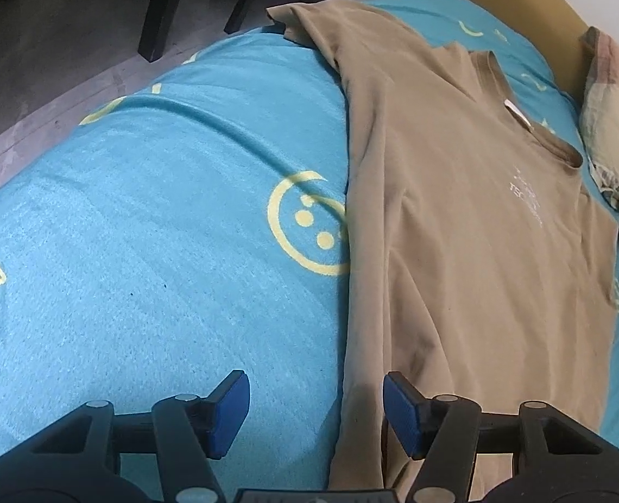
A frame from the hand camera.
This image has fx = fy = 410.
Depth to the bed @ (124, 258), please. Report lengths in centimetres. Tell me briefly.
About 19 cm.
Out of point (379, 437) and the T-shirt @ (477, 258), which one is the farther away? Answer in a sentence.
The T-shirt @ (477, 258) is deeper.
Depth to point (7, 335), please. Report lengths in centimetres. Tell me briefly.
Roughly 15 cm from the viewpoint.
The bed @ (124, 258) from the T-shirt @ (477, 258), distance, in centimetres? Tell me briefly.
Approximately 25 cm.
Estimate how far from the lens point (291, 384) is. Report lengths in centimetres. Tell me briefly.
Maybe 20 cm.
